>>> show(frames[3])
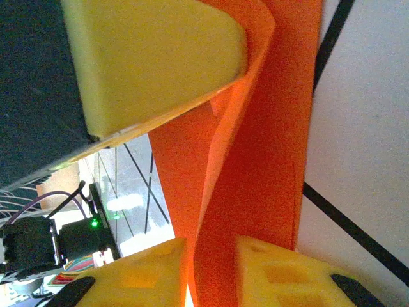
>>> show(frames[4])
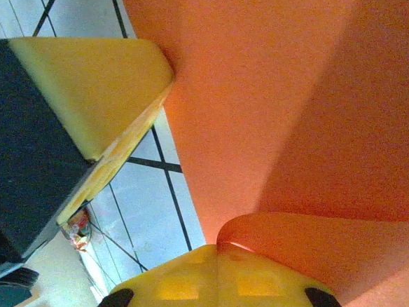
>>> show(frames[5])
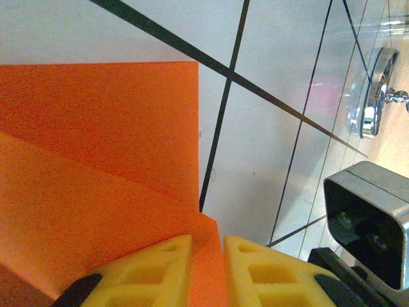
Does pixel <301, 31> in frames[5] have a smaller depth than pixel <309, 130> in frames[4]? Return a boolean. False
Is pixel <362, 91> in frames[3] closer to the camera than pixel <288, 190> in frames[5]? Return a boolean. True
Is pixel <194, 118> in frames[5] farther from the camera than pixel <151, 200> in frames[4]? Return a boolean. False
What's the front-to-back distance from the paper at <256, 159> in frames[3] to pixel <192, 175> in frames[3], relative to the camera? ~1.4 in
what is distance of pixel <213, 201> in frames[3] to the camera ~3.8 in
